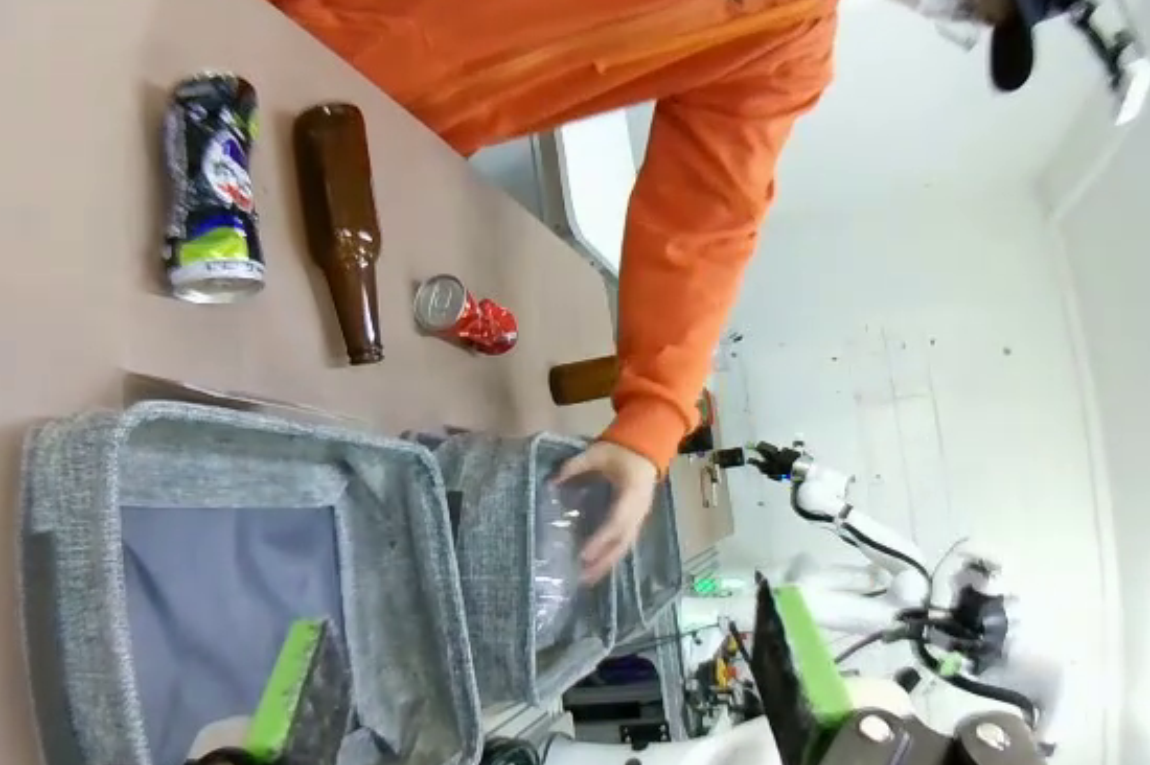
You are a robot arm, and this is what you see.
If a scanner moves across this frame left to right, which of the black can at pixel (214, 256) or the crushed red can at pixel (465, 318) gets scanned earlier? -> The black can.
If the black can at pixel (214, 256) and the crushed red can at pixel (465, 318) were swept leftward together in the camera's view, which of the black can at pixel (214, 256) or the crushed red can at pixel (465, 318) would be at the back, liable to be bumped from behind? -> The crushed red can.
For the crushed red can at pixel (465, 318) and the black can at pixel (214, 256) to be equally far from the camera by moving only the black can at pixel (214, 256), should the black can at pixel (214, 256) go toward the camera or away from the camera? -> Away from the camera.
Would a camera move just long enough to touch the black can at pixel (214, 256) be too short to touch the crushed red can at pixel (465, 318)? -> Yes.
